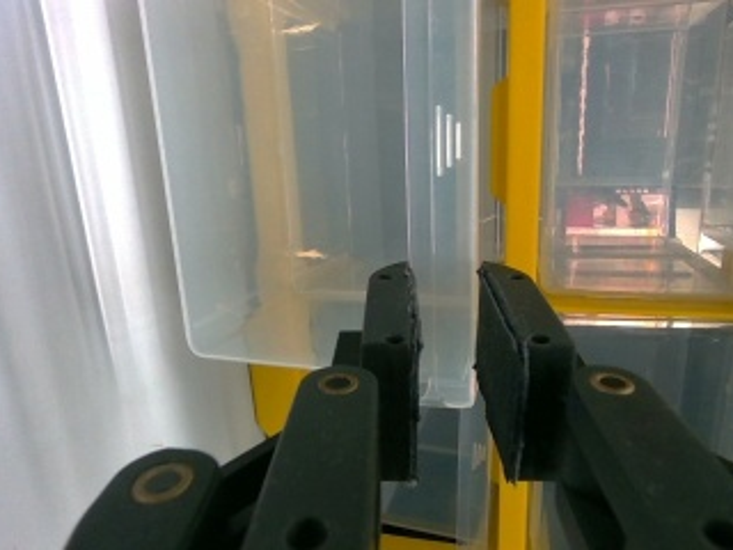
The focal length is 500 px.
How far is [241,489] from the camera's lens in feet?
0.216

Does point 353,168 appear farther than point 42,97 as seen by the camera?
Yes

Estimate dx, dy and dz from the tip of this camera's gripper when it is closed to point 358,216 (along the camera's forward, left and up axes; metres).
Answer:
(0.074, 0.020, 0.028)

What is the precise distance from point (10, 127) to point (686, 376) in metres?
0.217

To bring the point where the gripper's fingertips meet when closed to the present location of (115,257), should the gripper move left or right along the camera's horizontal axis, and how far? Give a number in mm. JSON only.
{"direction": "left", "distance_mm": 89}

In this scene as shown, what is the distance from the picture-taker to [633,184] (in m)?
0.166

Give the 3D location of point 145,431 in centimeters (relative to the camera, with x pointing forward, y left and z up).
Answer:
(16.0, 6.8, -4.9)

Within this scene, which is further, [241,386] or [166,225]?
[241,386]

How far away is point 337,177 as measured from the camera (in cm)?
18.3

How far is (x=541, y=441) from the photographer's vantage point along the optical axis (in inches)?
2.93

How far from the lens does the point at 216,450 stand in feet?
0.635

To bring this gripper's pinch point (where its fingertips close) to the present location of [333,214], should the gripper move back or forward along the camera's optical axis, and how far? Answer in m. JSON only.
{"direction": "forward", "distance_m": 0.074}

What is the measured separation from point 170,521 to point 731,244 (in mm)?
182

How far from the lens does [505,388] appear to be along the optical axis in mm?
80

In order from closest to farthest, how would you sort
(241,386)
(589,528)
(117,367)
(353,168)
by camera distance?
(589,528), (117,367), (353,168), (241,386)

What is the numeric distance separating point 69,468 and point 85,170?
79mm

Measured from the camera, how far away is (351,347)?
89 mm

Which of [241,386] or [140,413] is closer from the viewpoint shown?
[140,413]

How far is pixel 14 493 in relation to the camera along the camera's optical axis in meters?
0.123

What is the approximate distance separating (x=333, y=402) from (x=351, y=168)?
12.9 cm

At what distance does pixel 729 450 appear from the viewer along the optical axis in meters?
0.173

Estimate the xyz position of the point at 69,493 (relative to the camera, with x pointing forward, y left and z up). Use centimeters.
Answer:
(13.6, 7.7, -5.7)

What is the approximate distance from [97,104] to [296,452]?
4.92 inches

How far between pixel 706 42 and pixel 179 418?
0.695 ft

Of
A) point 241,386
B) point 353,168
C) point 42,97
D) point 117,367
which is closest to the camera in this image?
point 42,97

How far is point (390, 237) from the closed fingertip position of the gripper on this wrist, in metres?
0.078

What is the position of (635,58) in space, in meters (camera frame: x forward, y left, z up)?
(0.157, -0.089, 0.071)
